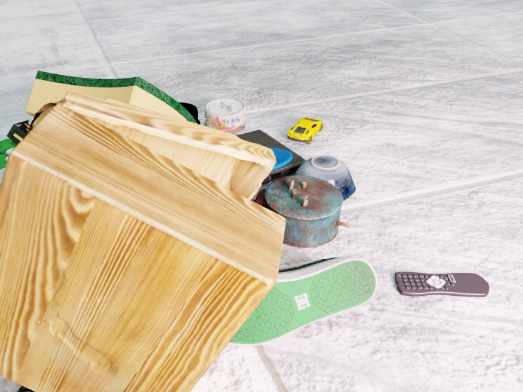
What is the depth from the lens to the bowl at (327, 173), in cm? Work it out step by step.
Edges: (303, 162), (355, 189)
Physical size across the line of sight: about 10.0 cm
Size in the image = sqrt((355 - 303)^2 + (189 - 162)^2) = 59 px
Focal length: about 580 px
Depth = focal length * physical size / size in the image = 580 * 10.0 / 59 = 98.3 cm
